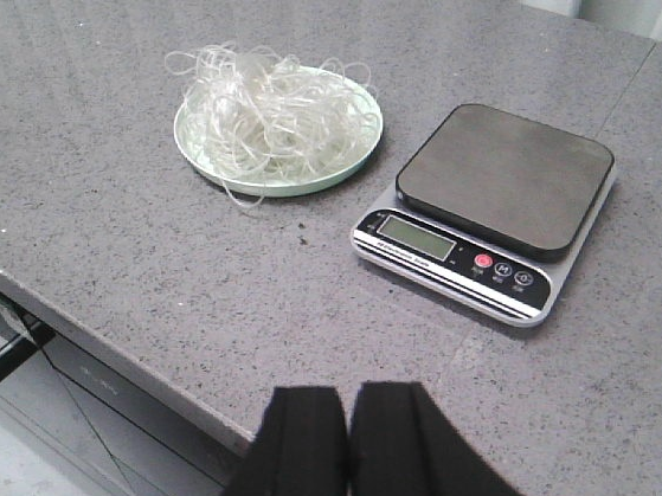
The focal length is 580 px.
the plate at (250, 188) → the red button at (484, 261) length: 19 cm
width of the scale at (484, 219) in scene: 14 cm
lens-to-scale at (484, 219) distance: 41 cm
